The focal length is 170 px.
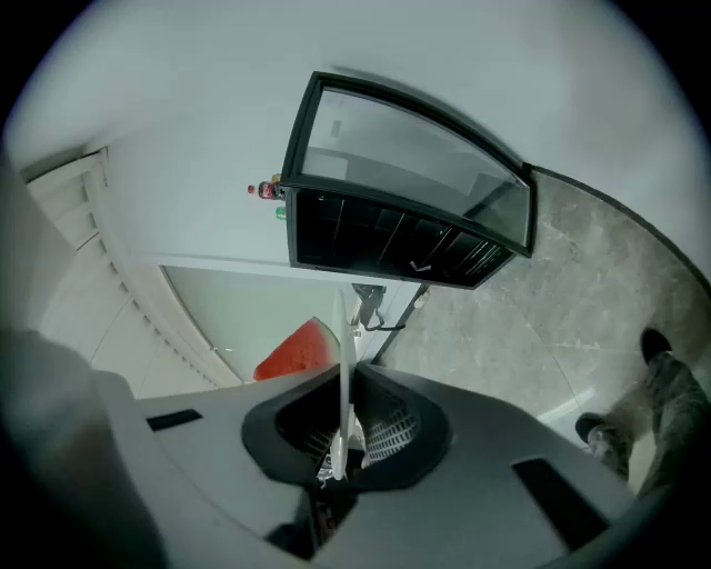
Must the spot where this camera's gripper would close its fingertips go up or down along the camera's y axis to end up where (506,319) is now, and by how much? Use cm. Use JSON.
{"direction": "down", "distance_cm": 14.5}

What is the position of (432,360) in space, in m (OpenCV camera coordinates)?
(0.606, 0.620, 1.160)

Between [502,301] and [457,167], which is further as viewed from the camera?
[502,301]

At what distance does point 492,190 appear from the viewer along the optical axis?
491 mm

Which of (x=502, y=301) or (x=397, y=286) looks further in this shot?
(x=397, y=286)

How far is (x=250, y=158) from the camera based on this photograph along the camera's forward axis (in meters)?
0.592

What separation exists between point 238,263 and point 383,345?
1.672 metres

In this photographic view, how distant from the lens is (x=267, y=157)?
23.82 inches

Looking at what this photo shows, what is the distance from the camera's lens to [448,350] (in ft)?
3.382

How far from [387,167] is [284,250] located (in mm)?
785

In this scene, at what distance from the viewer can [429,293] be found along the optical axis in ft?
4.299

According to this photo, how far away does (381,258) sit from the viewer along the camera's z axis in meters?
0.777

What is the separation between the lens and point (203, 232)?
2.643 feet

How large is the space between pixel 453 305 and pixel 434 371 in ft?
1.745

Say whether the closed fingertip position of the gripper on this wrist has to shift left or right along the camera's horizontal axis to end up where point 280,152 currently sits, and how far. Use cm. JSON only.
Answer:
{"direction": "left", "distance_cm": 32.1}

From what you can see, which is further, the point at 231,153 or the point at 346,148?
the point at 231,153

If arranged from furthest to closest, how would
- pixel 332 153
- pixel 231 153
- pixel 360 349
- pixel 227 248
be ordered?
pixel 360 349, pixel 227 248, pixel 231 153, pixel 332 153

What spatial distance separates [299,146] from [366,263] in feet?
1.673

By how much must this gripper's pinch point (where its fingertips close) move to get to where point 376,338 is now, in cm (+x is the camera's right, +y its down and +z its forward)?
(24.1, 57.2, 164.9)

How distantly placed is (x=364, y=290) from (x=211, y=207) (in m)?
1.162

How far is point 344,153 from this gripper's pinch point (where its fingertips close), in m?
0.474

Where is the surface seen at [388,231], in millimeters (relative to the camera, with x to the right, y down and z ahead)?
(186, -271, 893)

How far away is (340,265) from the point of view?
2.296 ft

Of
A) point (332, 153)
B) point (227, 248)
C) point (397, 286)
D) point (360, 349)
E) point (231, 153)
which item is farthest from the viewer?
point (360, 349)

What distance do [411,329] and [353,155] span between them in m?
1.456

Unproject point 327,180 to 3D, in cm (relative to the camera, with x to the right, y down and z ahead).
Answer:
(-6.6, -24.2, 36.7)

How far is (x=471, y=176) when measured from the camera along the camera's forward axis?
463 mm
